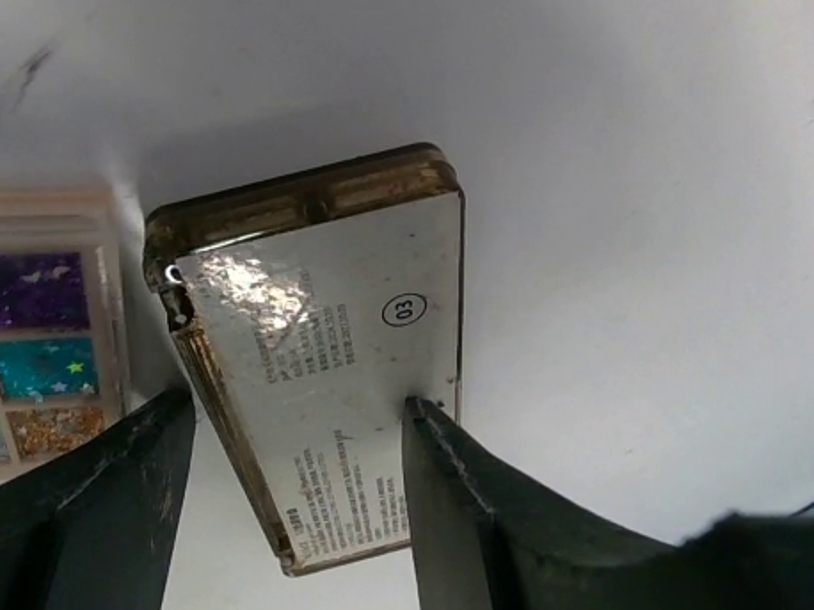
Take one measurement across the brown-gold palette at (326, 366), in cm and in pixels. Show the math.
Real span ≈ 5.0 cm
Opposite edges: (202, 397), (461, 334)
Apparent span = √((461 - 202)² + (397 - 334)²) = 267 px
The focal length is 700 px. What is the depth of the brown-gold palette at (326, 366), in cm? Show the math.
Distance = focal length · real span / apparent span = 700 · 5.0 / 267 = 13.1 cm
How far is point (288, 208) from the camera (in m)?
0.108
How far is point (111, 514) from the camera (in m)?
0.098
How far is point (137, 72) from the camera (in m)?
0.094
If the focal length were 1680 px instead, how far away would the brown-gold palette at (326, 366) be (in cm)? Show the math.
Distance = focal length · real span / apparent span = 1680 · 5.0 / 267 = 31.5 cm
